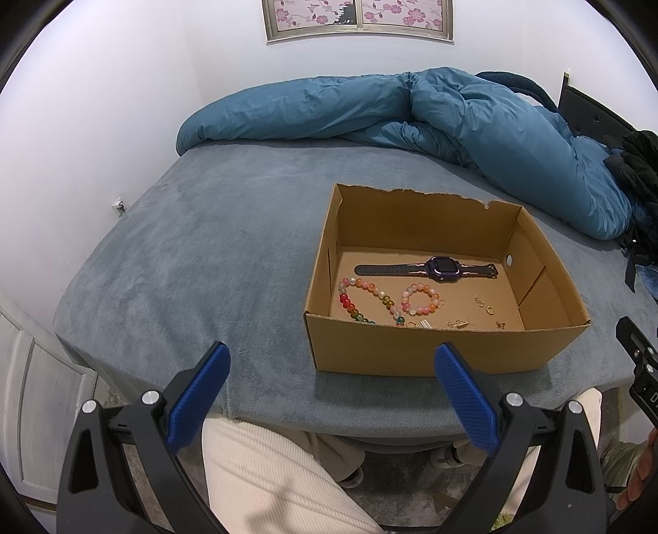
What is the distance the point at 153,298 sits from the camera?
342 millimetres

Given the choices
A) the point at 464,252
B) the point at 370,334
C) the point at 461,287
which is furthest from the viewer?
the point at 464,252

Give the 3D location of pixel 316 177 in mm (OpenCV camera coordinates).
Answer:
(-31, -239, 578)

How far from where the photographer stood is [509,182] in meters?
0.48

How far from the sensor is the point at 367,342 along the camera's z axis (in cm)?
20.5

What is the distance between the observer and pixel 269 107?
0.66 metres

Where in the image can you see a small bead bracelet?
(419,297)

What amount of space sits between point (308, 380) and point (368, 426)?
85 millimetres

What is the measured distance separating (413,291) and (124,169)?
1676 mm

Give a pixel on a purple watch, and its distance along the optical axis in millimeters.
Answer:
[441,268], 350 millimeters

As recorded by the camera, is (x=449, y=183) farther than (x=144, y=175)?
No

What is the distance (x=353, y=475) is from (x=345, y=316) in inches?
18.99

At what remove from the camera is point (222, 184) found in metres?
0.58

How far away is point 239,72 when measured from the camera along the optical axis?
142.1 centimetres

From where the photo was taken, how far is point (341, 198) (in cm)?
34.3

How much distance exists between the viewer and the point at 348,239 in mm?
398

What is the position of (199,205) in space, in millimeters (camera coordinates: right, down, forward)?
(-299, -164, 514)

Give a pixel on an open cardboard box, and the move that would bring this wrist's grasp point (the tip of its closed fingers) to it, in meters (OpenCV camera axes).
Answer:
(410, 349), offset (0.070, 0.028, 0.074)

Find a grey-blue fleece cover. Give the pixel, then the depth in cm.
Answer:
(213, 254), 40.4 cm

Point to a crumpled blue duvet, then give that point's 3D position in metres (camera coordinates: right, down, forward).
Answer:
[432,110], at (0.275, -0.444, 0.531)

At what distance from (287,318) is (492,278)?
0.32 meters

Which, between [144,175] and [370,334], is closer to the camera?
[370,334]
